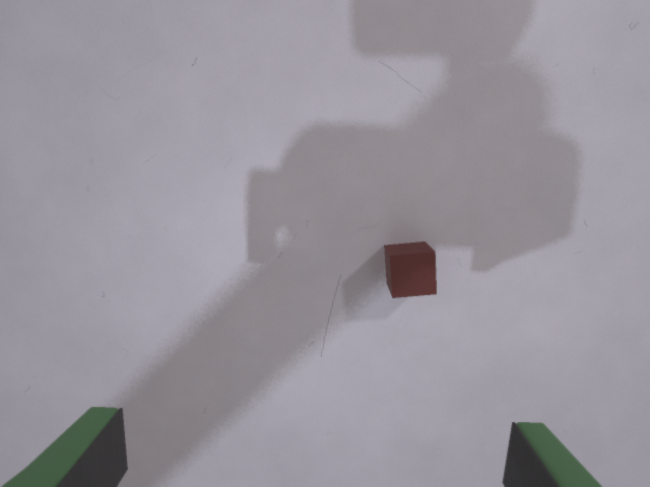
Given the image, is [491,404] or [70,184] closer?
[70,184]

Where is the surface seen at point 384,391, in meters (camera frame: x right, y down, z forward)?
(0.030, 0.076, 0.208)

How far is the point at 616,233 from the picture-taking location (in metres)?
0.187

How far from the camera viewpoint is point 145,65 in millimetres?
174

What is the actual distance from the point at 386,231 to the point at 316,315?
53 mm

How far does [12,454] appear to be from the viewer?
221 mm

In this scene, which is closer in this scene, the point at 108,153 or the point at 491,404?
the point at 108,153

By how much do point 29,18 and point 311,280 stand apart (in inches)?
6.46

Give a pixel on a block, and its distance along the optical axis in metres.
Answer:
(410,269), 0.173 metres

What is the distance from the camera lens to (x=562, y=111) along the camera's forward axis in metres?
0.175

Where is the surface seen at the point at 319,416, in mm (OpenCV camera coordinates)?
(-3, 90, 212)

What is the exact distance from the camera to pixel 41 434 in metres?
0.217

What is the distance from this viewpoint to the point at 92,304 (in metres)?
0.200

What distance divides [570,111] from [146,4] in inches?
7.27

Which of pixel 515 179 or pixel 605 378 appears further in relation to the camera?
pixel 605 378

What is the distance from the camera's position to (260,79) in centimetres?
17.4

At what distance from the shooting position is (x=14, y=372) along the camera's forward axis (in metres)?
0.209

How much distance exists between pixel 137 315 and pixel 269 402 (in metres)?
0.080
